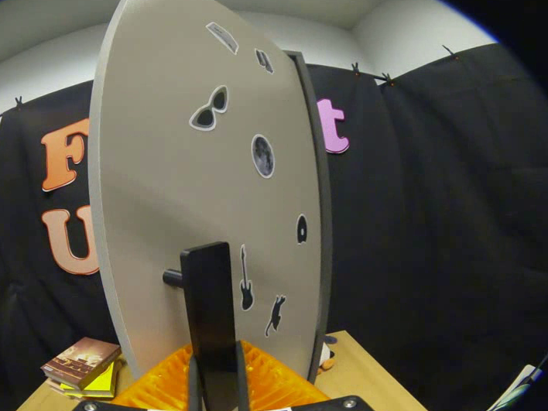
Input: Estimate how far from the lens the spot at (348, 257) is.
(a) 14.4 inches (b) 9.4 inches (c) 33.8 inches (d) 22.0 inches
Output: (c)
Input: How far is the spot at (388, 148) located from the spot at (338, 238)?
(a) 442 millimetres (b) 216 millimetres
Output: (a)
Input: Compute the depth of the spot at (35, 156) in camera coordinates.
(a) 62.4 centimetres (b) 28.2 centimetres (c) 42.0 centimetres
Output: (a)
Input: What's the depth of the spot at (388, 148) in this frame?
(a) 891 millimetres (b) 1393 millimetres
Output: (a)
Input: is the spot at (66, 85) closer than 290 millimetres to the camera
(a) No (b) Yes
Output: (a)
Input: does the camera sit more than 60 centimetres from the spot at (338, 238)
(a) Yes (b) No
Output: (a)
